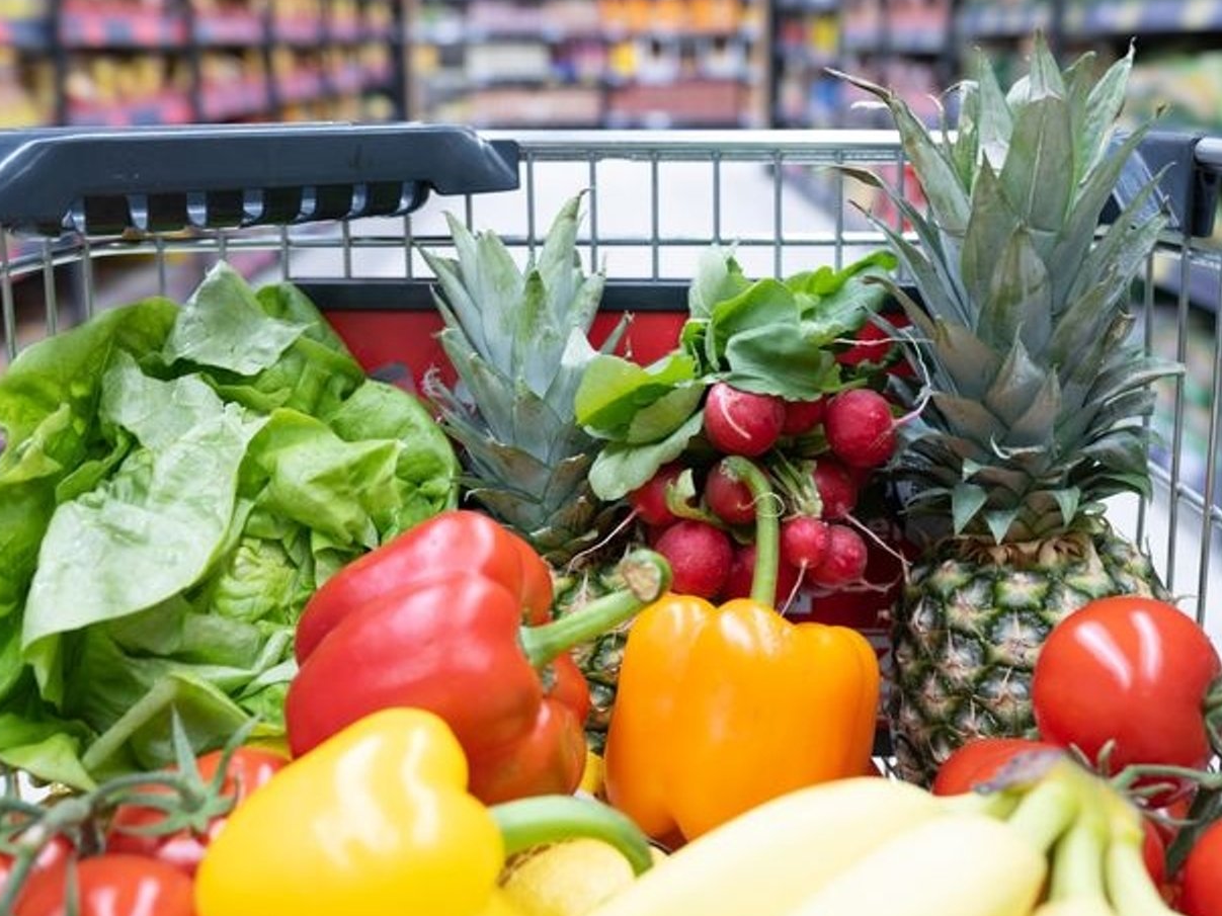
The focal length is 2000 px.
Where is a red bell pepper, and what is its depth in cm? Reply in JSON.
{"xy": [459, 653], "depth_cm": 56.7}
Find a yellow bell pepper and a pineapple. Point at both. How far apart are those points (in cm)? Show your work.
Yellow bell pepper: pixel (380, 892), depth ≈ 47.6 cm
Pineapple: pixel (1016, 392), depth ≈ 69.1 cm
Difference across the image ≈ 23.9 cm
Depth difference = 69.1 − 47.6 = 21.5 cm
Distance = √(difference across the image² + depth difference²) = √(23.9² + 21.5²) = 32.1 cm
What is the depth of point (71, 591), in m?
0.654
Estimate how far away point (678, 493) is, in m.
0.711
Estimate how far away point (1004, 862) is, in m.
0.495
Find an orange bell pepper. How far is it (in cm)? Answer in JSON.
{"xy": [734, 702], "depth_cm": 65.8}
